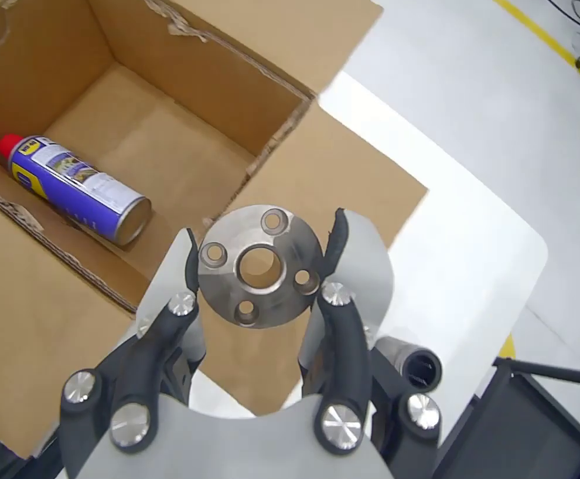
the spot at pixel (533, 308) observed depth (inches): 48.5
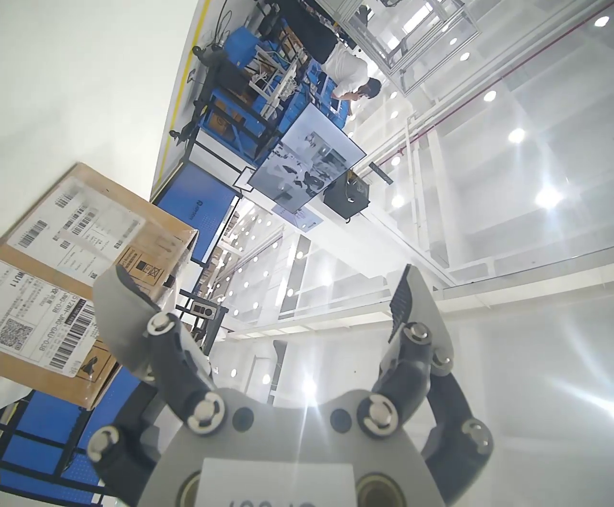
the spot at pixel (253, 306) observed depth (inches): 269.6
